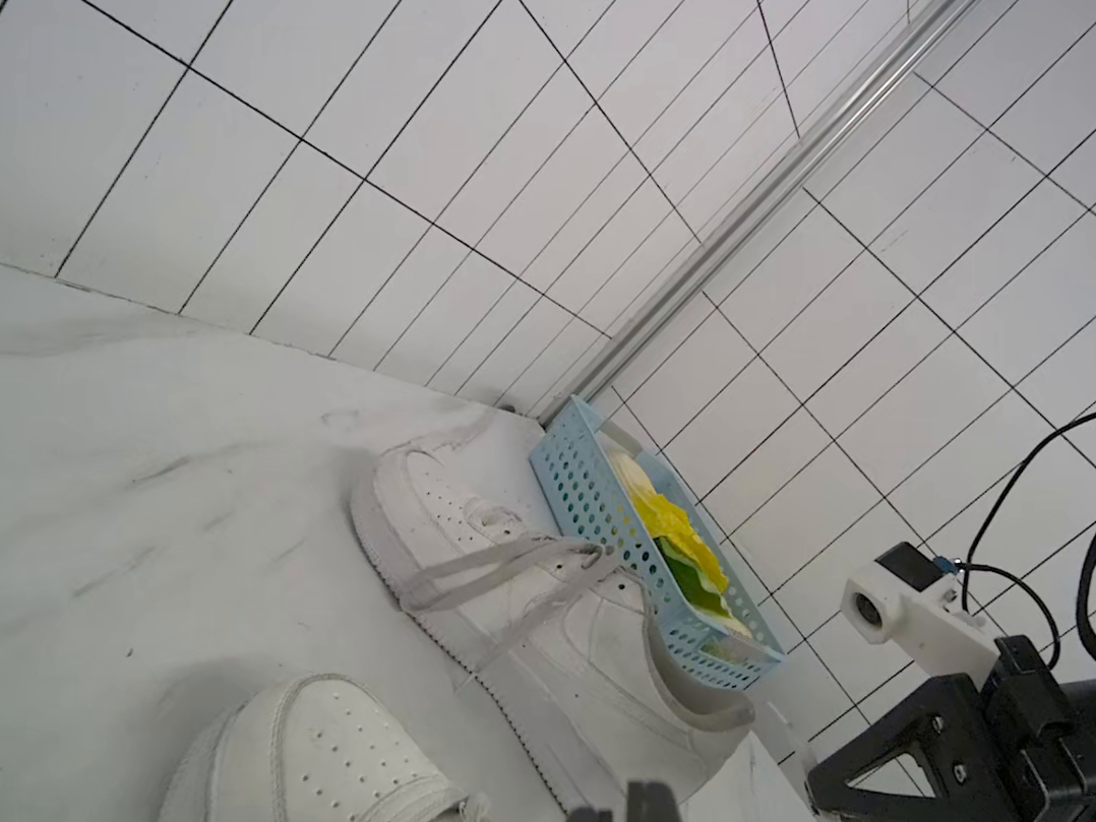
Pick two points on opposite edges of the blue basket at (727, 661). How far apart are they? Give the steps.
Physical size ≈ 30.6 cm
Edges: (551, 426), (768, 671)
Size in the image = √((768 − 551)² + (671 − 426)²) = 327 px
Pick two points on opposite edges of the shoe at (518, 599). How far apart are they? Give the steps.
Physical size ≈ 25.9 cm
Edges: (388, 452), (691, 793)
Size in the image = √((691 − 388)² + (793 − 452)²) = 456 px
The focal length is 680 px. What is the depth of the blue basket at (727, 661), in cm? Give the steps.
Distance = focal length × physical size ÷ size in the image = 680 × 30.6 ÷ 327 = 63.6 cm
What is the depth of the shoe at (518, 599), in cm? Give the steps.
Distance = focal length × physical size ÷ size in the image = 680 × 25.9 ÷ 456 = 38.6 cm
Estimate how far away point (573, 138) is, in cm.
58.0
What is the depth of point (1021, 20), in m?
0.717
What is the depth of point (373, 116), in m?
0.449
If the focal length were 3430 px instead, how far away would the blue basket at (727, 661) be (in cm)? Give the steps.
Distance = focal length × physical size ÷ size in the image = 3430 × 30.6 ÷ 327 = 321.0 cm
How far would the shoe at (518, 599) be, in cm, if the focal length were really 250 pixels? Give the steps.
Distance = focal length × physical size ÷ size in the image = 250 × 25.9 ÷ 456 = 14.2 cm
